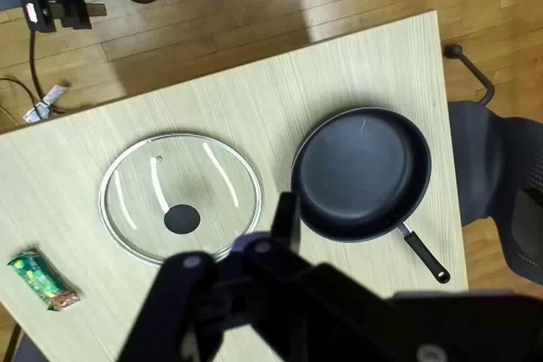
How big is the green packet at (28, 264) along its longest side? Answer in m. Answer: 0.129 metres
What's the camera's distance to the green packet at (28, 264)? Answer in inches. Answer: 27.2 inches
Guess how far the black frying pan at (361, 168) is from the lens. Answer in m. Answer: 0.811 metres
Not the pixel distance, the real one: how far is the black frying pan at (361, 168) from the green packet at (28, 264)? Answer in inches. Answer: 24.3 inches
